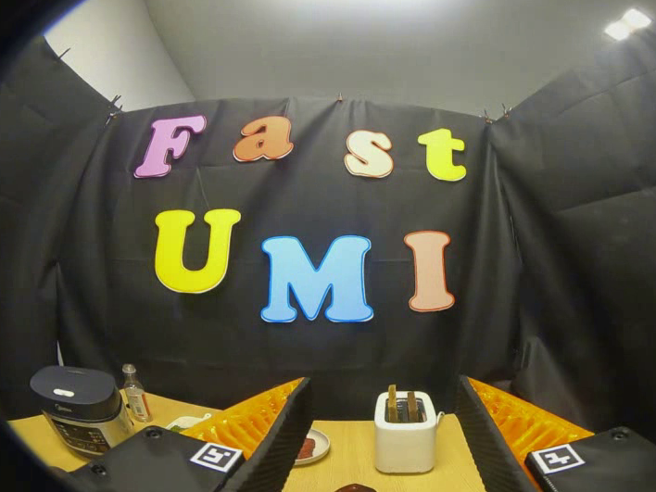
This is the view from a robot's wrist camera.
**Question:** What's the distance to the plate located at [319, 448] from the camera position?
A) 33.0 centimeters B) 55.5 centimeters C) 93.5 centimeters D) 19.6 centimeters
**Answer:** B

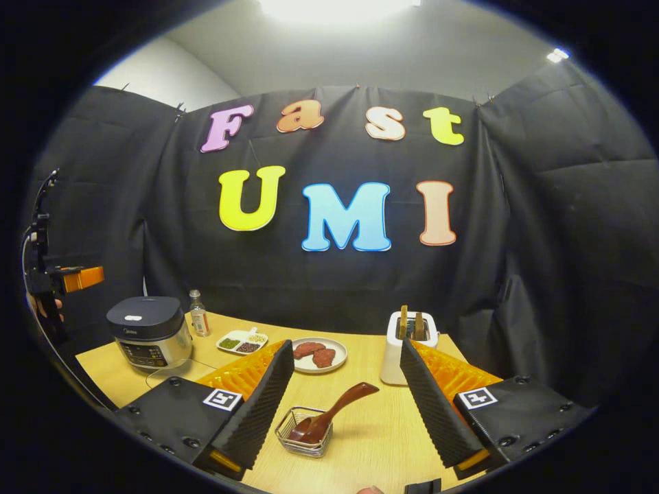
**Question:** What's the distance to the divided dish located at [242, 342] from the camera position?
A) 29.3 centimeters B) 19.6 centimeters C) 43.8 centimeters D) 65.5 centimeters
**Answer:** D

